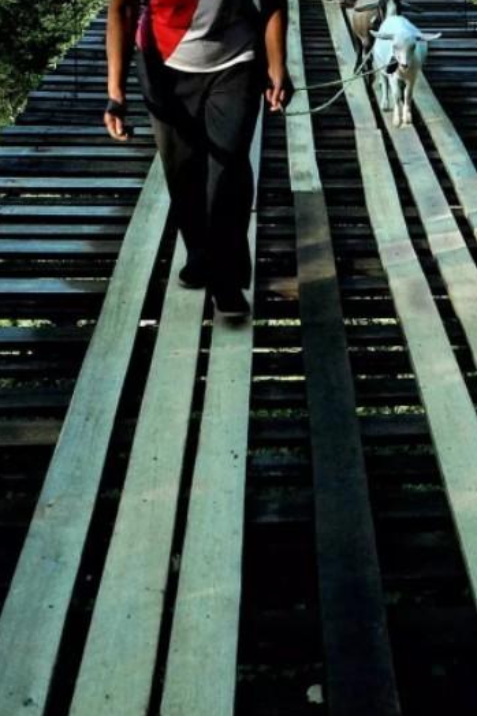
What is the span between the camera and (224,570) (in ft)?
7.86

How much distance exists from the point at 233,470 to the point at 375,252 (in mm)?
1621

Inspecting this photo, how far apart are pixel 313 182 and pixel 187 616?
282 centimetres

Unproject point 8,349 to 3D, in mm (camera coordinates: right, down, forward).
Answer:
(-694, -29, 3460)

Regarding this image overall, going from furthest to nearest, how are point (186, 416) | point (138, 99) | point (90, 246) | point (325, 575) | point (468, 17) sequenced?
point (468, 17) → point (138, 99) → point (90, 246) → point (186, 416) → point (325, 575)

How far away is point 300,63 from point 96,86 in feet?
4.12

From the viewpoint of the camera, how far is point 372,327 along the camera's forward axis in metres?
3.54

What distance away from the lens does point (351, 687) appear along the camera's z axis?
209cm

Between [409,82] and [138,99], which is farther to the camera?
[138,99]

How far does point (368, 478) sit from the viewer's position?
2.79m

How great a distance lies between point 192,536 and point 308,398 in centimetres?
69

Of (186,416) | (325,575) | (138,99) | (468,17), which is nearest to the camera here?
(325,575)

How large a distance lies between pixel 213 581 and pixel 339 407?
31.5 inches

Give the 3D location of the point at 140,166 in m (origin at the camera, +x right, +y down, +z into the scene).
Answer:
(-0.44, -0.87, 5.08)

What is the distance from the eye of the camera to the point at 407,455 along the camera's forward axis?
9.53ft

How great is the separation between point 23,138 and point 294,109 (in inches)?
54.3

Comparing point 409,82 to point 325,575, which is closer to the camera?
point 325,575

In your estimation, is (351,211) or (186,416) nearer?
(186,416)

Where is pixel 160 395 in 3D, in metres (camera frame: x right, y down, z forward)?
(-0.21, 0.10, 3.07)

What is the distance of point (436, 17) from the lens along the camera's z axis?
8.07m

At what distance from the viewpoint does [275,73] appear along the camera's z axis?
316 centimetres

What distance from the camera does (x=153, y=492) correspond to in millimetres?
2651

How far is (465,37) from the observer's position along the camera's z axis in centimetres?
742
